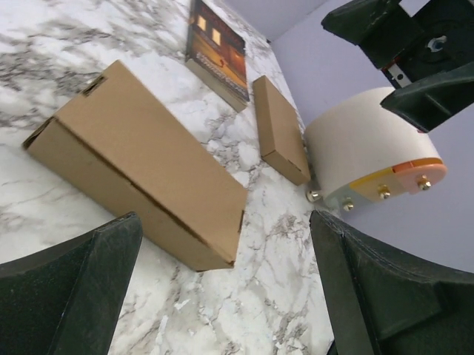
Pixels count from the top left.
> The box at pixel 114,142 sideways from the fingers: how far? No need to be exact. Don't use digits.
Left: eighty-one millimetres
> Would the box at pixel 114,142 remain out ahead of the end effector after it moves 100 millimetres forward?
No
